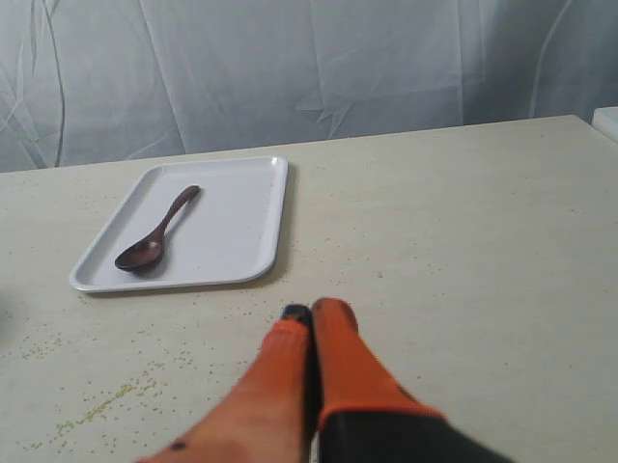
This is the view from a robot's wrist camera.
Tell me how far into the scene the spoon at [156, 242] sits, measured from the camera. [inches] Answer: 18.8 in
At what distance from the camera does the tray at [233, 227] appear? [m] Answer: 0.508 m
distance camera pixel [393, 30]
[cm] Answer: 71.6 cm
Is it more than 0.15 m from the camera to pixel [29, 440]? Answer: yes
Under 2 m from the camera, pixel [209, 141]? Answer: yes
